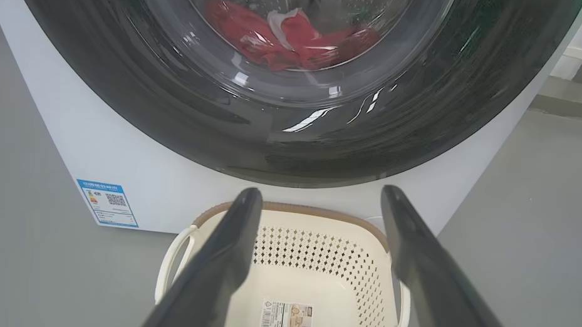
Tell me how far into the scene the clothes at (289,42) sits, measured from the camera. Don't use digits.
four hundred seven millimetres
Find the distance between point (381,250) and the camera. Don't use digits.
four hundred forty-nine millimetres
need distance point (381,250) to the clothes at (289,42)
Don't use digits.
three hundred twenty-four millimetres
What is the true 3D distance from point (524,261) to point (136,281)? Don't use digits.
seven hundred eighty-two millimetres
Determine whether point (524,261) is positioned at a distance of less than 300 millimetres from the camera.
no
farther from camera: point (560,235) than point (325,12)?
yes
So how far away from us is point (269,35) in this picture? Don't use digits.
four hundred eleven millimetres
